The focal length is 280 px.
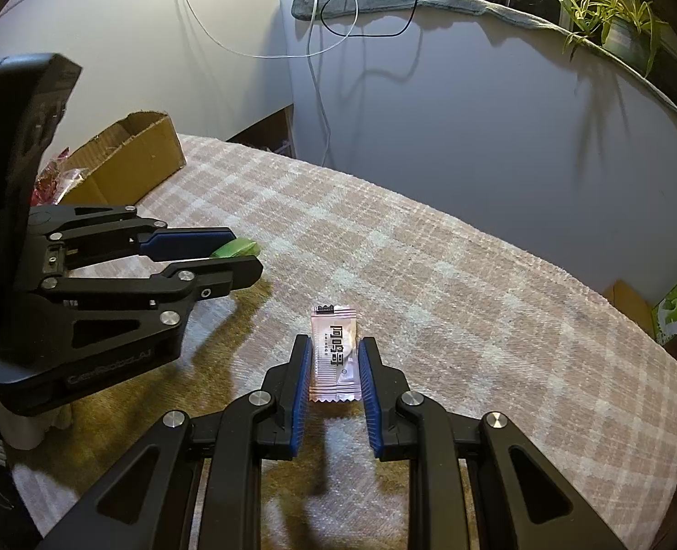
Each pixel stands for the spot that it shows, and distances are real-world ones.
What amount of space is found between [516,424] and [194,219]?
26.0 centimetres

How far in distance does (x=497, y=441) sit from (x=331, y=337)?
8.5cm

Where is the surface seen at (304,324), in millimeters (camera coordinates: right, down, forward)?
(-18, 26, 149)

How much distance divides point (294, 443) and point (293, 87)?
79.6 cm

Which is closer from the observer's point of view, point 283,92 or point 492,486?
point 492,486

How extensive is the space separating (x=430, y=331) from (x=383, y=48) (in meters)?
0.580

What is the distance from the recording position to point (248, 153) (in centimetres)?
26.2

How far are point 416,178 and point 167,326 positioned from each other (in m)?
0.662

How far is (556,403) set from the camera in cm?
10.9

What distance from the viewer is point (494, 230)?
0.600 m

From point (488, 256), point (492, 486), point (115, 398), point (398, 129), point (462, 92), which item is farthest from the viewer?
point (398, 129)

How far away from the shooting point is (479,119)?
17.51 inches

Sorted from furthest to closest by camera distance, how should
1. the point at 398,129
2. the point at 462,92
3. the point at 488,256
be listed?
the point at 398,129 → the point at 462,92 → the point at 488,256

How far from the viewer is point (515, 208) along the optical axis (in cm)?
52.7

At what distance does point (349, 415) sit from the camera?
0.393 feet

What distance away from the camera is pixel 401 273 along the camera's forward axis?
0.166 m

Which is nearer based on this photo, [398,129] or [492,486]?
[492,486]

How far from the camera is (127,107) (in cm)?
32.0

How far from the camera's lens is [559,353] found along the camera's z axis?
126 millimetres

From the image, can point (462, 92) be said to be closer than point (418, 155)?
Yes

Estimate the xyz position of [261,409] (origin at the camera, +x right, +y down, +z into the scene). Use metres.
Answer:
(-0.022, 0.038, 0.071)

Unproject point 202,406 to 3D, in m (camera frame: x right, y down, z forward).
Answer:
(-0.070, 0.068, 0.122)
